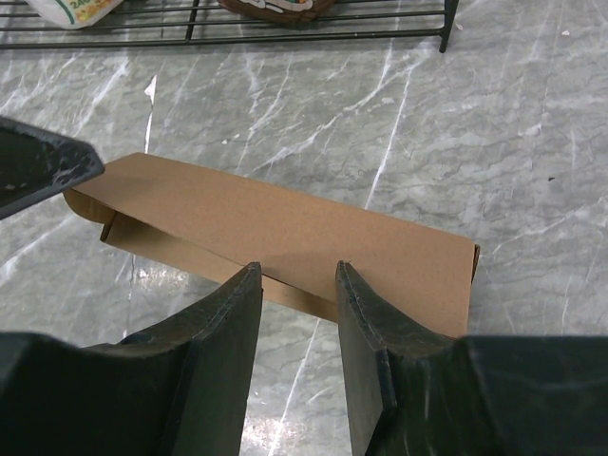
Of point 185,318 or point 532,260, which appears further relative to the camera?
point 532,260

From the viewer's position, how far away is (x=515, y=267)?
245mm

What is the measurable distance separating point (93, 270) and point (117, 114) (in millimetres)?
136

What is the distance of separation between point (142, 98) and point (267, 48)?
0.385 ft

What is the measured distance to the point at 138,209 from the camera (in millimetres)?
166

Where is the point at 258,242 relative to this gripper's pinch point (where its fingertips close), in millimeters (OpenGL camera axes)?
(-17, 11, -9)

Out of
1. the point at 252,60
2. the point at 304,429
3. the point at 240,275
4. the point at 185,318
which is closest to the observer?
the point at 185,318

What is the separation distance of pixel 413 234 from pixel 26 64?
40.5 cm

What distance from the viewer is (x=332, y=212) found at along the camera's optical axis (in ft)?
0.549

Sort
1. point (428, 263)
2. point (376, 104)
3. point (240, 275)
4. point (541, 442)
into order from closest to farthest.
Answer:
1. point (541, 442)
2. point (240, 275)
3. point (428, 263)
4. point (376, 104)

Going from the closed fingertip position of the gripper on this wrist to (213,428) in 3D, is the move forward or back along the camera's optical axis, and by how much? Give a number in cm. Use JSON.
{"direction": "back", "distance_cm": 6.9}

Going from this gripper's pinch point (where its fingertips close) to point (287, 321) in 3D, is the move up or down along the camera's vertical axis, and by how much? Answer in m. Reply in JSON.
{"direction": "down", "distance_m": 0.048}

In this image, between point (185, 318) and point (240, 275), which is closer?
point (185, 318)

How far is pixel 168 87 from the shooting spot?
0.322 meters

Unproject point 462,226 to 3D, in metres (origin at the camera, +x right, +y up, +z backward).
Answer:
(0.104, -0.001, -0.257)

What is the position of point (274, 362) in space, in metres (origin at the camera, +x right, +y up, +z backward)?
(-0.025, -0.093, -0.255)

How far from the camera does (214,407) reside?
0.081m

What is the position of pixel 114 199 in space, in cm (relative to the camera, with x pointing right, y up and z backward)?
(-8.9, 1.2, -16.9)

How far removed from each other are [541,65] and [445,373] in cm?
31.5

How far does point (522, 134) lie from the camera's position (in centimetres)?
26.5

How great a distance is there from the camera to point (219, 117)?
0.307 metres

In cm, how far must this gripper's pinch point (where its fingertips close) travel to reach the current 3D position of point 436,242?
6.1

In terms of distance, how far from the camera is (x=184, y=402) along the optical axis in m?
0.063

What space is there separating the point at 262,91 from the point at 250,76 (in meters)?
0.019

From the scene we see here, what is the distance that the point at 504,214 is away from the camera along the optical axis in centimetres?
25.4

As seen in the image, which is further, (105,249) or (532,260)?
(105,249)
